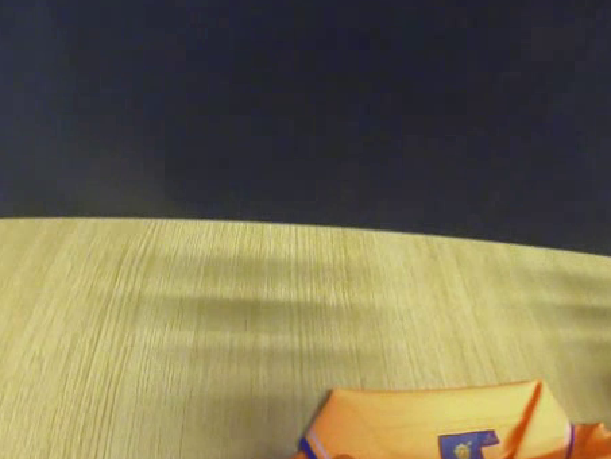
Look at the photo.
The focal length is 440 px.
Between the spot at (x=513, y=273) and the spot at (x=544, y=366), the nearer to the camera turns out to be the spot at (x=544, y=366).
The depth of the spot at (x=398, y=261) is 35.3 centimetres.
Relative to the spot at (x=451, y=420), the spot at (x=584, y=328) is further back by 8.0 centimetres.
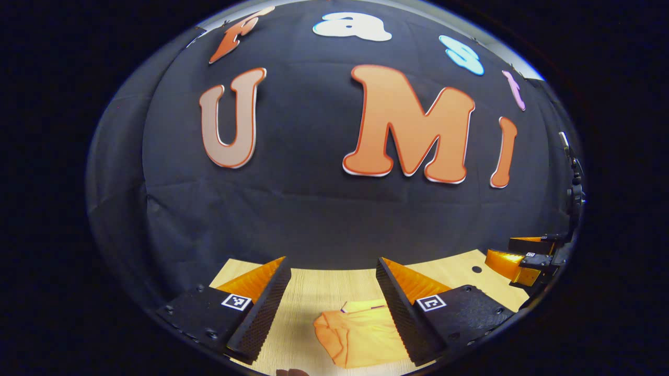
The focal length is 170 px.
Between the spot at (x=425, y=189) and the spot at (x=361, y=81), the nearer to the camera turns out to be the spot at (x=361, y=81).
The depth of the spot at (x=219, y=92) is 32.9 centimetres.
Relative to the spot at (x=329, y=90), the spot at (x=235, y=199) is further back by 12.3 centimetres.
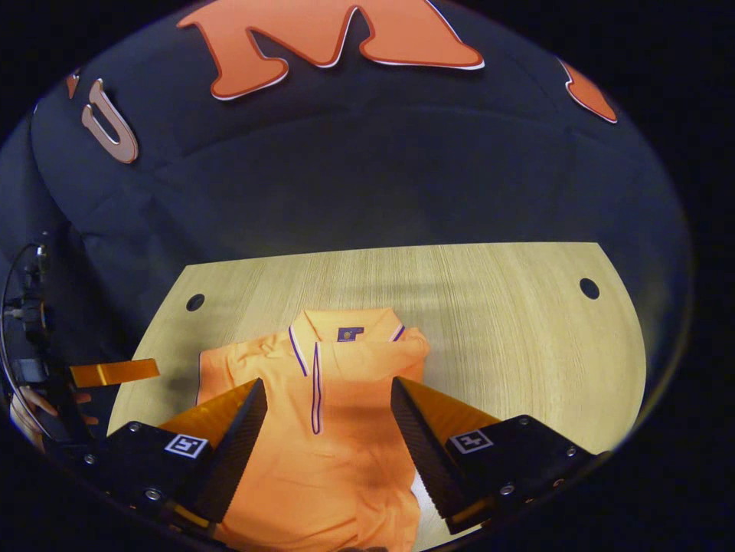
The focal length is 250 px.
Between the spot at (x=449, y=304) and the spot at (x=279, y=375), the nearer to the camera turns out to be the spot at (x=279, y=375).
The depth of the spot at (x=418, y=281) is 42.5 centimetres.
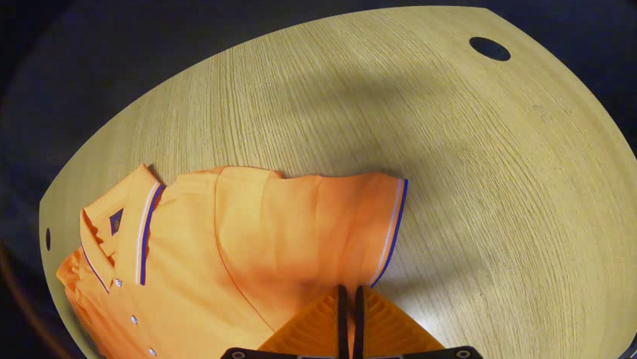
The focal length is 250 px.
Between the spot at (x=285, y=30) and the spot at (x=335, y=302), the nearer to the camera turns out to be the spot at (x=335, y=302).
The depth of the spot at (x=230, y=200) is 17.8 centimetres.
